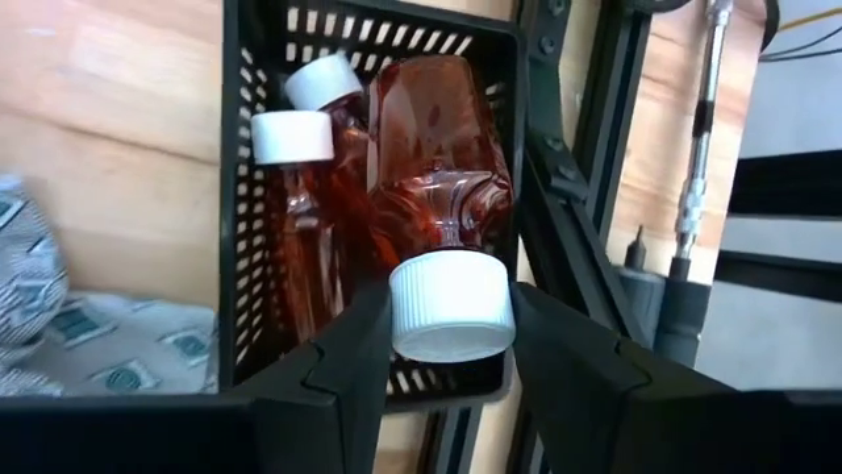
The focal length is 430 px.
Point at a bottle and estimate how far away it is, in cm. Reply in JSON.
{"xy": [291, 133], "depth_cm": 16.1}
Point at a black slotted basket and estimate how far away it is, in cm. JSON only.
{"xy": [282, 32], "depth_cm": 17.0}
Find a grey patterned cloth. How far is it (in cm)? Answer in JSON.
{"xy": [88, 342], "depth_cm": 17.1}
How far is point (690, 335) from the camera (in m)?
0.247
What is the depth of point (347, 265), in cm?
17.3
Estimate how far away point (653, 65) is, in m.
0.257
